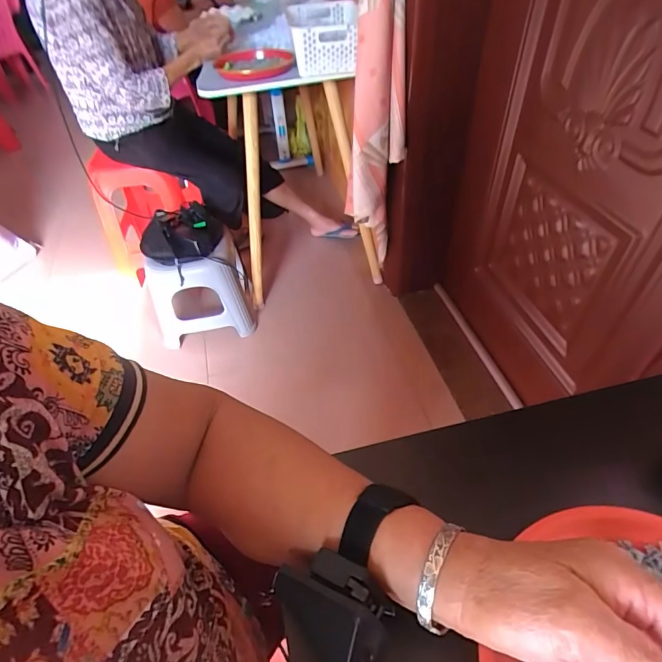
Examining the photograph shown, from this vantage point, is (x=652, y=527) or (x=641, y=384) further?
(x=641, y=384)

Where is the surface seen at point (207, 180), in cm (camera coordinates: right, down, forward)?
(-37.6, -45.8, 131.6)

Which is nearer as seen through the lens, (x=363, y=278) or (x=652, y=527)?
(x=652, y=527)

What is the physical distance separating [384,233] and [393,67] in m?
0.50

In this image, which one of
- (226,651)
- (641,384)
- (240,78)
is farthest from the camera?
(240,78)

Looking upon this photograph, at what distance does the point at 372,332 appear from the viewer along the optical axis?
163.5cm

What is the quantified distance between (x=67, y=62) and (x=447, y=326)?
4.511ft

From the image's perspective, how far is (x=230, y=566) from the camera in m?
0.45

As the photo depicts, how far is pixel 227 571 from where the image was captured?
0.45 metres

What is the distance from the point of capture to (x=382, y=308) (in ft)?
5.40

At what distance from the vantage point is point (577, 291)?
3.073ft

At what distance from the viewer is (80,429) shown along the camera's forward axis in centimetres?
23.7

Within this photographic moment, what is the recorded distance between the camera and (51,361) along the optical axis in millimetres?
229

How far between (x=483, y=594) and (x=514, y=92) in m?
0.97

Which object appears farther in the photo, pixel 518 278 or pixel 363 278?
pixel 363 278

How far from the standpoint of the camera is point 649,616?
0.19 metres

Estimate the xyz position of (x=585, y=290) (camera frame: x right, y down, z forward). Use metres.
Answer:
(0.538, -0.086, 0.912)

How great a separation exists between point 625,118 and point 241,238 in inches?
57.39

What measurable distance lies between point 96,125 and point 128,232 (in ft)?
1.50

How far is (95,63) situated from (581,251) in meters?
1.27

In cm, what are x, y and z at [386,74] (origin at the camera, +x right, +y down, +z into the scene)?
(12.9, -59.5, 100.2)

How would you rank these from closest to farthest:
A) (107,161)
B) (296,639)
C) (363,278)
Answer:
(296,639) → (107,161) → (363,278)

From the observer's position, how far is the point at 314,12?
52.52 inches
